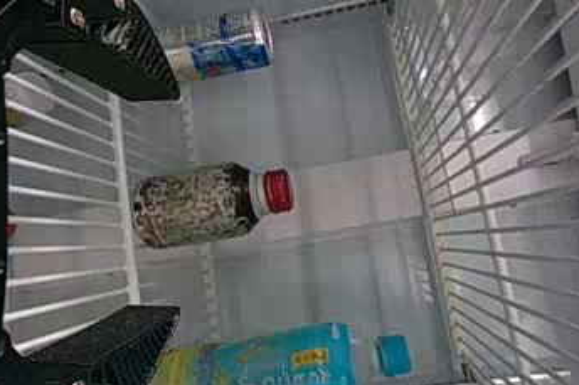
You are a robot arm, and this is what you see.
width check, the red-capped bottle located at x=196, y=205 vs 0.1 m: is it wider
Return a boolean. False
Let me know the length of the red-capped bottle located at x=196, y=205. 0.129 m
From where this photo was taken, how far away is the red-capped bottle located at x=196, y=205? 0.291 m
